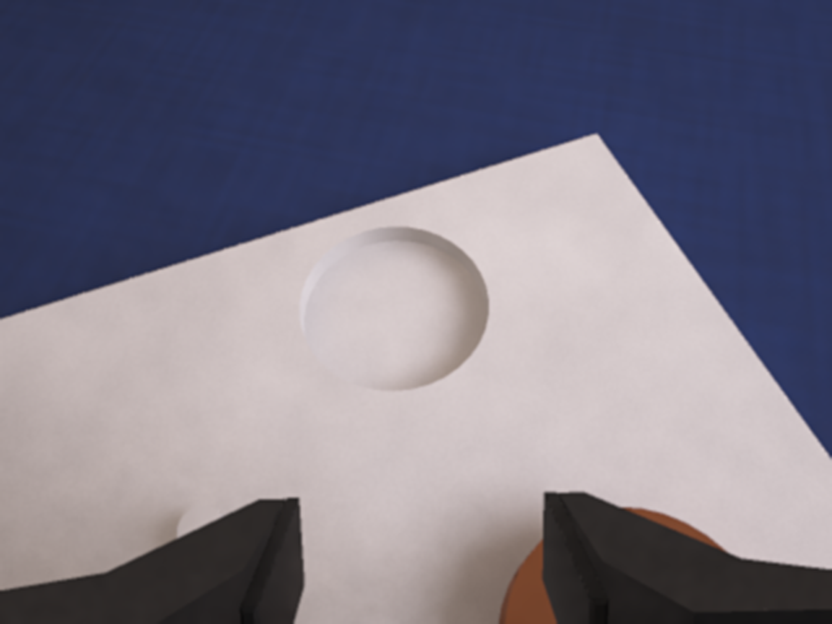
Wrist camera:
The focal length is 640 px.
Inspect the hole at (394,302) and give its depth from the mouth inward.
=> 0.7 cm
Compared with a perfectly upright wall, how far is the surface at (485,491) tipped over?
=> 90 degrees
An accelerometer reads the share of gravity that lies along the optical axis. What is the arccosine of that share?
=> 29 degrees
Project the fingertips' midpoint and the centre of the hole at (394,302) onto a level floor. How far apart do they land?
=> 6.7 cm
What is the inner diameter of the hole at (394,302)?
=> 5.0 cm
